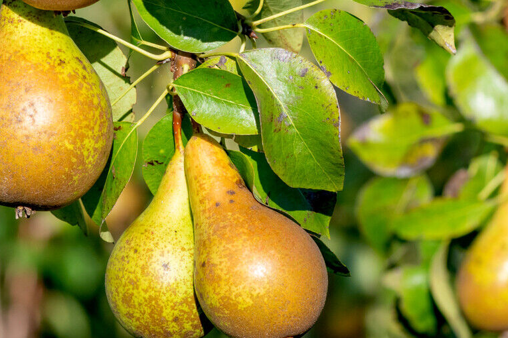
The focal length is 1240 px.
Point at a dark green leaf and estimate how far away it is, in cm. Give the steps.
Position in the image: (295, 118)
Opposite edges: (267, 48), (326, 189)
Size in pixels = √((326 − 267)² + (189 − 48)²) = 153 px
True size ≈ 6.1 cm
Depth = focal length × true size ÷ size in pixels = 1240 × 6.1 ÷ 153 = 49.4 cm
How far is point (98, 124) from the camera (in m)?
0.489
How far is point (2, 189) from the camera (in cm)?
47.7
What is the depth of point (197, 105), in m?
0.506
